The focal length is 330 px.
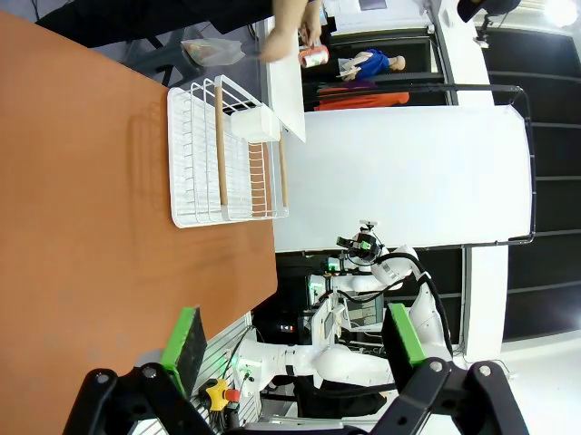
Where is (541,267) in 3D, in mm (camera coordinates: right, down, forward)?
(2892, 524, 2985)

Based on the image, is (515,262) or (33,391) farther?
(515,262)

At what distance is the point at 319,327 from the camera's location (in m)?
2.368

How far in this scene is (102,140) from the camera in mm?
462

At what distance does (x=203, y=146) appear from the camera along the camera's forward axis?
2.564 ft

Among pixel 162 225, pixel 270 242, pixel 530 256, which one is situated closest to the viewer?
pixel 162 225

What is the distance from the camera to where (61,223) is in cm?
38.1

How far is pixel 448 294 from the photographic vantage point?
346.8cm

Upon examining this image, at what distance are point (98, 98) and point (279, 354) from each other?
934 millimetres

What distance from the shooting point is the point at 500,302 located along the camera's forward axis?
3.041 m

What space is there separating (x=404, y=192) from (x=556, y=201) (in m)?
2.611

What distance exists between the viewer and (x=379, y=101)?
2.552 metres

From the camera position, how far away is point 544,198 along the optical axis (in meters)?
2.940

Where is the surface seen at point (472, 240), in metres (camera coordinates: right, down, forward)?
(1.076, 0.108, 1.740)

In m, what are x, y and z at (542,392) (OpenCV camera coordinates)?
(2.555, 1.730, 2.287)

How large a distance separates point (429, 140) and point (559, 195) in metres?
2.520

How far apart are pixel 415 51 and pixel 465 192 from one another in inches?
93.51

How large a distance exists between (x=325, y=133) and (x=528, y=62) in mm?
3085

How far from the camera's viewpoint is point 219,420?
0.864 meters

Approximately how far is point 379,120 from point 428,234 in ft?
2.416

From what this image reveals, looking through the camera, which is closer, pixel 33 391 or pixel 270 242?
pixel 33 391

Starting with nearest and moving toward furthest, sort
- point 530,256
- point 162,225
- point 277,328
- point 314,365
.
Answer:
point 162,225 → point 314,365 → point 277,328 → point 530,256

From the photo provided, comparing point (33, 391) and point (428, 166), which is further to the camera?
point (428, 166)
